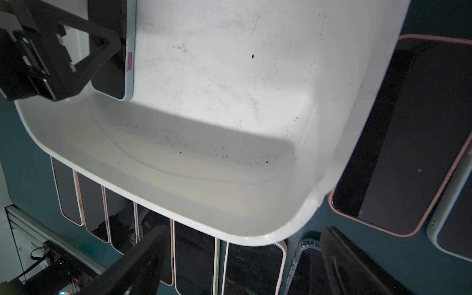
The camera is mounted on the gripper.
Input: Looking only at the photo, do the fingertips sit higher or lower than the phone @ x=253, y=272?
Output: higher
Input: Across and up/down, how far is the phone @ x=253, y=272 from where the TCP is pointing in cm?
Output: right by 1.6, then down by 15.2
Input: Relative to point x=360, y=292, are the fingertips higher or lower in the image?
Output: higher
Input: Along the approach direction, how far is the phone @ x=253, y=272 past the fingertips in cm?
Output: 6.4
